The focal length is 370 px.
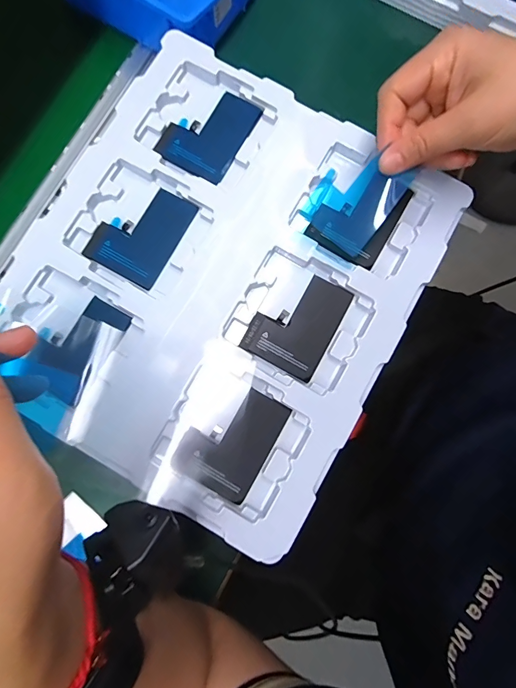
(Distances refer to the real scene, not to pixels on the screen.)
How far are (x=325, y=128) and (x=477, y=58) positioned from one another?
0.357 feet

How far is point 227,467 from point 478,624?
0.526ft

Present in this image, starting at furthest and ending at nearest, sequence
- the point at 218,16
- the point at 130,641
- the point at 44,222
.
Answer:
the point at 218,16 > the point at 44,222 > the point at 130,641

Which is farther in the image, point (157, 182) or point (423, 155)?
point (157, 182)

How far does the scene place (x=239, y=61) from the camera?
0.509 meters

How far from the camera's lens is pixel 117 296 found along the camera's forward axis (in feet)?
0.889

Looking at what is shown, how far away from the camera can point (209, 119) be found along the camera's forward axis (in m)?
0.296

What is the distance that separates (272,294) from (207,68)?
19.3 centimetres

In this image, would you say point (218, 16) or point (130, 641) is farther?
point (218, 16)

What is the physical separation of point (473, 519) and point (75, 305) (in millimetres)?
307

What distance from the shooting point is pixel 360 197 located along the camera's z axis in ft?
0.968

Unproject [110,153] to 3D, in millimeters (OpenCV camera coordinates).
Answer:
(-114, -148, 277)

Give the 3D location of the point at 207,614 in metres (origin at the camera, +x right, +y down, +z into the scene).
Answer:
(-0.039, 0.206, 0.295)

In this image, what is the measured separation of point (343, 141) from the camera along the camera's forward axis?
0.961ft

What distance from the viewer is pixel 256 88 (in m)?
0.294

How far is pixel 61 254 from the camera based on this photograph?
270mm

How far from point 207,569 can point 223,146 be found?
1.167ft

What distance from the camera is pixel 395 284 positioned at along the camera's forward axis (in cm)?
28.5

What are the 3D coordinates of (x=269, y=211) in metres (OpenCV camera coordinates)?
(0.008, -0.103, 0.284)

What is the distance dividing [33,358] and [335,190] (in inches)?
10.32

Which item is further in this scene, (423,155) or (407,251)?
(407,251)

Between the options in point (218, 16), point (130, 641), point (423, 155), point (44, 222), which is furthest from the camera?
point (218, 16)

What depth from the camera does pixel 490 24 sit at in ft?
1.216
